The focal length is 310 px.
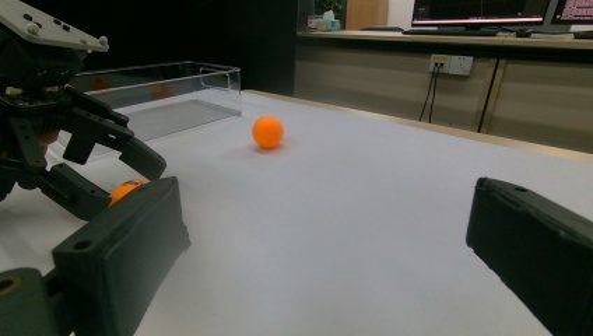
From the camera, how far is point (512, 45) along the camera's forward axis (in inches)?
48.32

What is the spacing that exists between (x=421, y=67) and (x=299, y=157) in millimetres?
1358

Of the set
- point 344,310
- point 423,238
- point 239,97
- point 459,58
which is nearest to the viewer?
point 344,310

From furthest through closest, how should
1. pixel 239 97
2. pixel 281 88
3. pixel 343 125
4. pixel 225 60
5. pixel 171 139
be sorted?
1. pixel 281 88
2. pixel 225 60
3. pixel 239 97
4. pixel 343 125
5. pixel 171 139

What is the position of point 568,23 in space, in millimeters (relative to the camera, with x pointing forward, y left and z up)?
(1388, -1249, 662)

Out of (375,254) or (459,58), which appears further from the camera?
(459,58)

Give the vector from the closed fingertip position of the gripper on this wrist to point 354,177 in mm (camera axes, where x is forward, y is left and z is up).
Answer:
(209, -53, -3)

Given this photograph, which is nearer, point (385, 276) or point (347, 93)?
point (385, 276)

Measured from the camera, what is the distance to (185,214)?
10.25 inches

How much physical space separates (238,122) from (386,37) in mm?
1264

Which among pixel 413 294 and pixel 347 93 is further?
pixel 347 93

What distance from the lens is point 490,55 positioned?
129.5cm

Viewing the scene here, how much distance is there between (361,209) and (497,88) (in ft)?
4.564

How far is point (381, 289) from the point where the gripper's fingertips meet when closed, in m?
0.111

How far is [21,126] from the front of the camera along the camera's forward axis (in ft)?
0.663

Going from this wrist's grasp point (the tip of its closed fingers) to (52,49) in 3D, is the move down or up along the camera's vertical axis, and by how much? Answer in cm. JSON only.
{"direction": "up", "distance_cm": 9.2}

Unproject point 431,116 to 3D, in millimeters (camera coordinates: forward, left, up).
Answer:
(1537, -687, 257)

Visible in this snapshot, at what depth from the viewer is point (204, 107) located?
1.512 ft

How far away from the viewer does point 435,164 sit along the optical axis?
34.4cm

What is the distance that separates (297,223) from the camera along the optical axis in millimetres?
248

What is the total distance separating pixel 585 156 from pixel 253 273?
0.470m

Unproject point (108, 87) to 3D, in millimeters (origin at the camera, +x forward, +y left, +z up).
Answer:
(466, 290, 124)

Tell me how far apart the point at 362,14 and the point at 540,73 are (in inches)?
49.36

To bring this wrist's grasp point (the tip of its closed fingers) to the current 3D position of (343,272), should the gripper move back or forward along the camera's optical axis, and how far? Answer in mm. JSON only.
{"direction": "forward", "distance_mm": 88}

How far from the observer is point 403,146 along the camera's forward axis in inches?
15.59

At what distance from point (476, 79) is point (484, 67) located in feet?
0.180

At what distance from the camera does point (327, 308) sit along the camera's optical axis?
176mm
